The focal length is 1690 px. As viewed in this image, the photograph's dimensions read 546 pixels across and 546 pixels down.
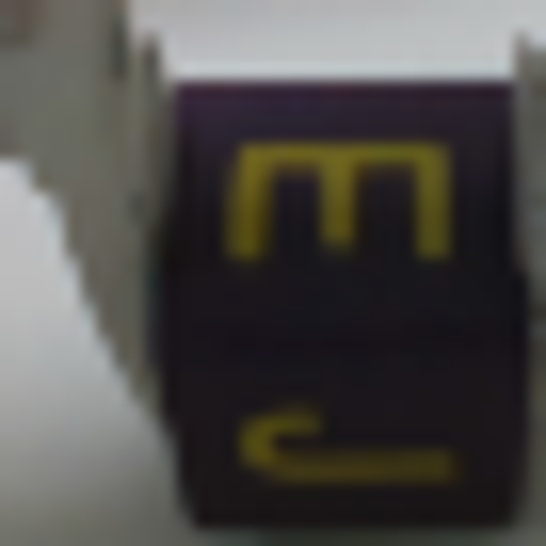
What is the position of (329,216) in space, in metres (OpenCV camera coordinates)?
(0.006, -0.006, 0.169)

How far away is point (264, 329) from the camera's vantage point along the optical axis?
0.538 feet

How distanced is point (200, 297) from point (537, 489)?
4.2 cm

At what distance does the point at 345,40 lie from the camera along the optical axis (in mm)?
217

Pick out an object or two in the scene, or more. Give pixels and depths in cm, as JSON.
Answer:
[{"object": "purple block", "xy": [345, 329], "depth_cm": 16.3}]

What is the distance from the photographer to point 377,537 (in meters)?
0.18

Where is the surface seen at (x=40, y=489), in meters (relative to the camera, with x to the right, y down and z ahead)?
(-0.025, 0.023, 0.184)

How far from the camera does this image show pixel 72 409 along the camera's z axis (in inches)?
7.46

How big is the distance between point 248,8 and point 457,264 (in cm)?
7.0

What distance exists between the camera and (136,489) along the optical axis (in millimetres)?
183

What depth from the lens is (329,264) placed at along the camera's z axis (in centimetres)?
16.6

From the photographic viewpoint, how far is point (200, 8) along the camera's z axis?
0.22 m

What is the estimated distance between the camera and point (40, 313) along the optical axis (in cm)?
19.8

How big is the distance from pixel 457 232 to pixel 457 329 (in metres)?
0.01

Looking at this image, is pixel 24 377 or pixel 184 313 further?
pixel 24 377

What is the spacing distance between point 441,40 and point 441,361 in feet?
0.21
